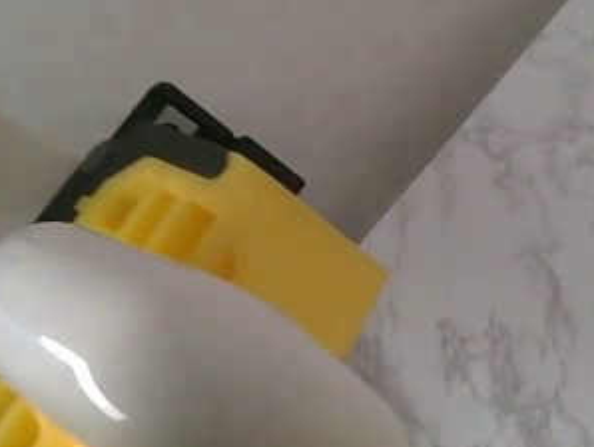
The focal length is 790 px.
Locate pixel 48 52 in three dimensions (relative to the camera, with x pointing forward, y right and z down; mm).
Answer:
(668, -205, -142)

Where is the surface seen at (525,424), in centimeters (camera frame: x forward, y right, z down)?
(51.3, 15.2, 13.3)

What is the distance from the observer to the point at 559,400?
499mm

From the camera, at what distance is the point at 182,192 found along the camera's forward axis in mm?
128

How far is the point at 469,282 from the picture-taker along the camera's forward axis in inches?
24.39

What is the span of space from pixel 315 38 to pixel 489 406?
36.4cm

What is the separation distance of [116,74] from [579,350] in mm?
442

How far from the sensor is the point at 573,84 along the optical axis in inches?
24.88

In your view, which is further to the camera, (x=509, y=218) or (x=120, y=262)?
(x=509, y=218)

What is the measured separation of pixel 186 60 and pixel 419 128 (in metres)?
0.245

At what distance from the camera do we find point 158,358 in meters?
0.080

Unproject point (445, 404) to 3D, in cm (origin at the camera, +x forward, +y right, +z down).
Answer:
(57.9, 11.1, 13.4)

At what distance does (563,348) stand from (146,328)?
0.483 m

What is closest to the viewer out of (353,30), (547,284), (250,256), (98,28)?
(250,256)

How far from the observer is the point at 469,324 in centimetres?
59.8

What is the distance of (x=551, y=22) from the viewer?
2.297 feet

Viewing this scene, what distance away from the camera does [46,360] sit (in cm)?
8.6

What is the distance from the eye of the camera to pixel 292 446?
81 millimetres

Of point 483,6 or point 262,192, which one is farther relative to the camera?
point 483,6

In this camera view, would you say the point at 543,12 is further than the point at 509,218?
Yes

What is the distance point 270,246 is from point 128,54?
59.7cm

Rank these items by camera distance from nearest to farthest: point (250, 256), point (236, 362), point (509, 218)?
point (236, 362) → point (250, 256) → point (509, 218)

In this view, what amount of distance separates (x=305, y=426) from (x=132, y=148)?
0.083 metres
